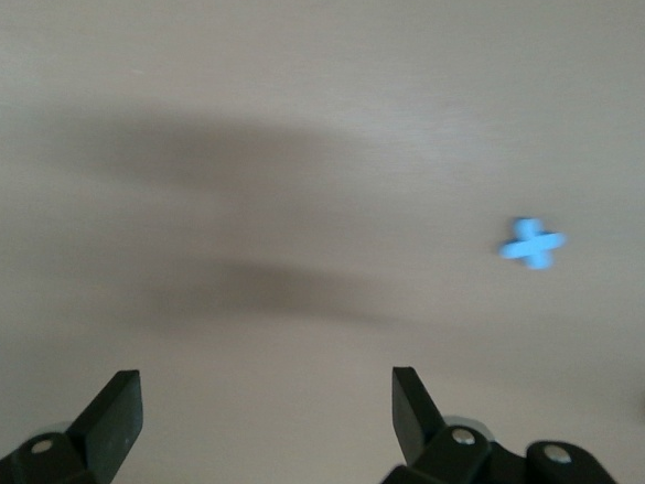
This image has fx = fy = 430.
Quick one: depth of the blue cross-shaped letter? In cm, please. Number only.
23.8

Is the blue cross-shaped letter leftward or rightward of the gripper?
right

In the wrist cam view, is the blue cross-shaped letter up or down from where the gripper points, and by how much? In cm, please. Number only. Positive means up.
3.9

